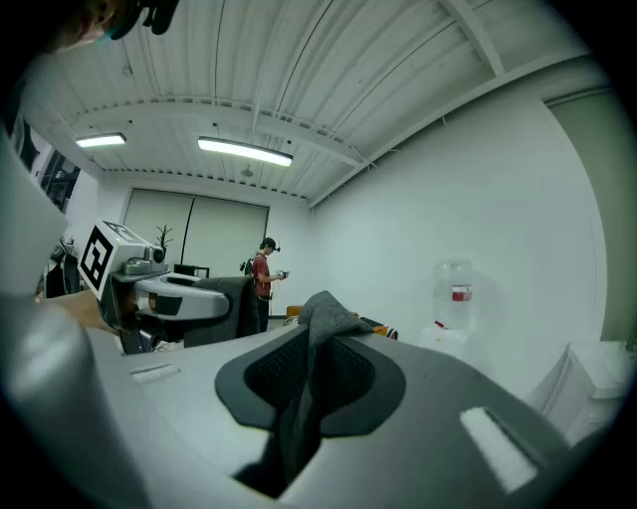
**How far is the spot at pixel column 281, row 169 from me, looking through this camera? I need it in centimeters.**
The depth is 242.9 centimeters.

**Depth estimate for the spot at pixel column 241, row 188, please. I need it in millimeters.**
Approximately 2938 millimeters.

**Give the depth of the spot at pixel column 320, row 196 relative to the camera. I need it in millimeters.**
That's 2991 millimeters.

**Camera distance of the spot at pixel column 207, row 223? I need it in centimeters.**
Maybe 275.6 centimeters.

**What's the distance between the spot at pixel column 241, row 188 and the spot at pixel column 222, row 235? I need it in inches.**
Somewhere around 43.2 inches.

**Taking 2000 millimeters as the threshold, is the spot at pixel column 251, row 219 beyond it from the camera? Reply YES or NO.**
YES

